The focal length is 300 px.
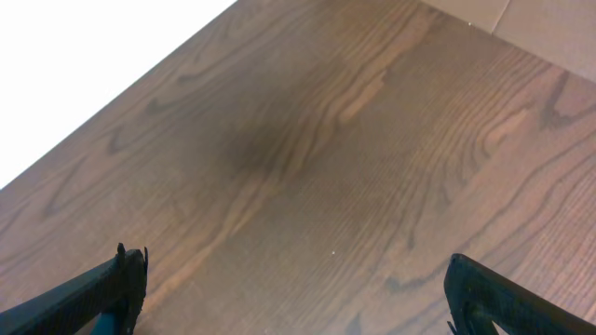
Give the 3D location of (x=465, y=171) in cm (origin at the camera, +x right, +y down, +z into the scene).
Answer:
(22.5, 0.7, 39.9)

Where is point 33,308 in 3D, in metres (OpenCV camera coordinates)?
(-0.052, 0.029, 0.060)

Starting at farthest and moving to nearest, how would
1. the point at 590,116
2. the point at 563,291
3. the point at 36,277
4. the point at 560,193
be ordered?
the point at 36,277 > the point at 590,116 > the point at 560,193 > the point at 563,291

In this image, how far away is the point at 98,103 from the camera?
531 millimetres

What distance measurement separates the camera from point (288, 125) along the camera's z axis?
46.7 centimetres

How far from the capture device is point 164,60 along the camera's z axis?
0.56 m

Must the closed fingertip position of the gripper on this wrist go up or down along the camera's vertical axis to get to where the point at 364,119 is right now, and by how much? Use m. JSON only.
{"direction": "up", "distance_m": 0.105}

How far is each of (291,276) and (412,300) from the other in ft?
0.48

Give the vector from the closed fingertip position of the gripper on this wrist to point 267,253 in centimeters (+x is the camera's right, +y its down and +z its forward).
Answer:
(-3.6, 7.9, 30.1)

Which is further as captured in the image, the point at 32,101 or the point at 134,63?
the point at 134,63

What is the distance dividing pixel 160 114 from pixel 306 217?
0.31 m

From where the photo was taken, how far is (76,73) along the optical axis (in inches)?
18.57

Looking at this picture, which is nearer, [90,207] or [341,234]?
[341,234]

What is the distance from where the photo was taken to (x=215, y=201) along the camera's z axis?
435mm

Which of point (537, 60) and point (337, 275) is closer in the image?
point (337, 275)

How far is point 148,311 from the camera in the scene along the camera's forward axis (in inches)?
15.31

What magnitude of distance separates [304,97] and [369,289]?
0.29 metres

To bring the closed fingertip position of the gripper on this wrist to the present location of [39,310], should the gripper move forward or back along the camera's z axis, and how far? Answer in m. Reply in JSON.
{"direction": "back", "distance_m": 0.035}

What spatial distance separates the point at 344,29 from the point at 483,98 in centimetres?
25.3

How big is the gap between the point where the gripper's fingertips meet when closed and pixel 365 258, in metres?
0.30

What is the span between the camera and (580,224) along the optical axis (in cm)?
35.6

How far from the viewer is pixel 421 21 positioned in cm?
50.9

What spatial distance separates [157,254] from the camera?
417mm

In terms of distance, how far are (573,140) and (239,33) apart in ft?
1.78

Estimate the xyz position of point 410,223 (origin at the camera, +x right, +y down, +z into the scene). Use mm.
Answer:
(146, 73, 384)

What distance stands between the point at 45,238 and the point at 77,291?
1.688ft

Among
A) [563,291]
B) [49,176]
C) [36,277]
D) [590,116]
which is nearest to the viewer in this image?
[563,291]
